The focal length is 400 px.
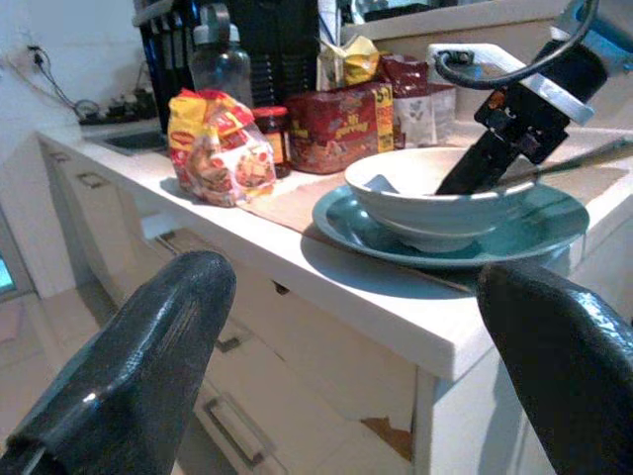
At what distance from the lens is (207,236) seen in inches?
20.35

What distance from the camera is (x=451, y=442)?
0.351 meters

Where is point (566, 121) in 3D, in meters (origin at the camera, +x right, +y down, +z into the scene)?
(0.161, -0.075, 0.265)

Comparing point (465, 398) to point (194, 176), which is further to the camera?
point (194, 176)

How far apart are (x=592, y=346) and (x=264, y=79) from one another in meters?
0.783

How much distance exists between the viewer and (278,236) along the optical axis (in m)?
0.429

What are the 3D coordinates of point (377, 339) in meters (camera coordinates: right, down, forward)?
(0.043, 0.080, 0.310)

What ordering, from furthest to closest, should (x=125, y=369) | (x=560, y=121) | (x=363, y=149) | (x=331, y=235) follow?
(x=363, y=149), (x=331, y=235), (x=560, y=121), (x=125, y=369)

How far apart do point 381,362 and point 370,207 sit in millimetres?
125

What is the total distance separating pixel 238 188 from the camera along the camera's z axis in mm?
519

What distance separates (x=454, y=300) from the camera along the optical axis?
289 mm

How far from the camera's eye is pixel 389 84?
2.263ft

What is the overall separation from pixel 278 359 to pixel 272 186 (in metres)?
0.234

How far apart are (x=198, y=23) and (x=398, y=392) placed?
645 millimetres

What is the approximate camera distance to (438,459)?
1.127 ft

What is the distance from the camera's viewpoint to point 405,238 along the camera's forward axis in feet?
1.122

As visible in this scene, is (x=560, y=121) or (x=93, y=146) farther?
(x=93, y=146)

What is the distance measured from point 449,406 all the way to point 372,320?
0.318 feet

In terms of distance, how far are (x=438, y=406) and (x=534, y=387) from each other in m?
0.253

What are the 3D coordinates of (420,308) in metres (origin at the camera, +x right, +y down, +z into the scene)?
(0.071, 0.051, 0.286)

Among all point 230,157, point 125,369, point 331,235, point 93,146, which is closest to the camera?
point 125,369

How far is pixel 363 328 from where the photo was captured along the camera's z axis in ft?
1.044

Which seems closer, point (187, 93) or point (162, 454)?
point (162, 454)
